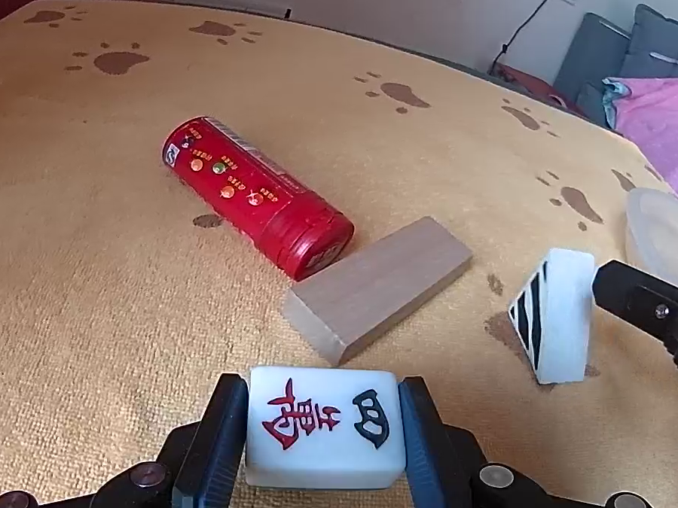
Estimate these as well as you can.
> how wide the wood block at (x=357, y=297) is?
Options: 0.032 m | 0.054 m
0.032 m
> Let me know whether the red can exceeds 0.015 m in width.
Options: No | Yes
Yes
